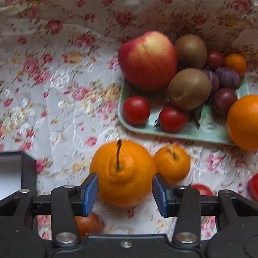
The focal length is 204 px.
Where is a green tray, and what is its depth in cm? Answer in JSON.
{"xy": [180, 134], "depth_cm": 25.0}
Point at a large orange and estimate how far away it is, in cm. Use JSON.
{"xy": [253, 121], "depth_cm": 18.6}
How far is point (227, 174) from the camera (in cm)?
22.9
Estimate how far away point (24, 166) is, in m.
0.198
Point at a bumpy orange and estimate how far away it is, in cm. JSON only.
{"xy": [122, 173], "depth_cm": 16.8}
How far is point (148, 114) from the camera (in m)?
0.242
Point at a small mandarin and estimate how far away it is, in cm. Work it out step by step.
Pixel: (171, 159)
Edge pixels: (159, 148), (186, 177)
Apparent span = sqrt((186 - 159)^2 + (177 - 148)^2) = 40 px
True span ≈ 4.3 cm
Depth = focal length * true span / apparent span = 204 * 4.3 / 40 = 21.9 cm
